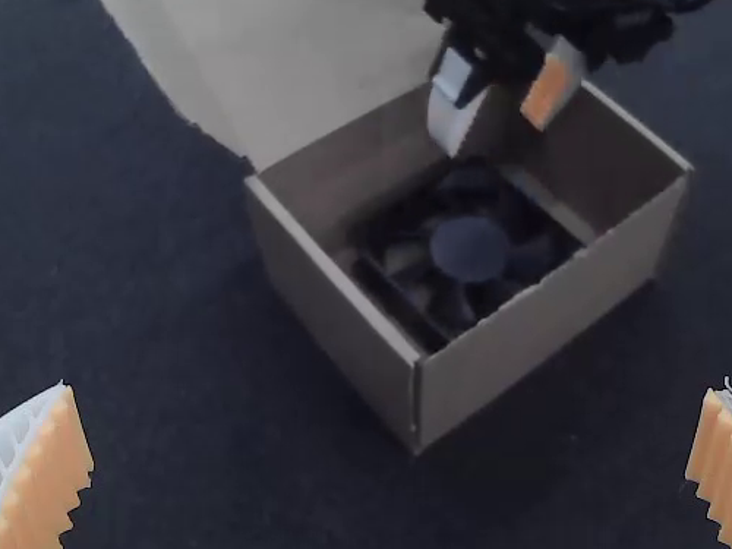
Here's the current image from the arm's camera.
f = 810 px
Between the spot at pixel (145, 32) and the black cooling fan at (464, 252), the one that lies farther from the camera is the black cooling fan at (464, 252).
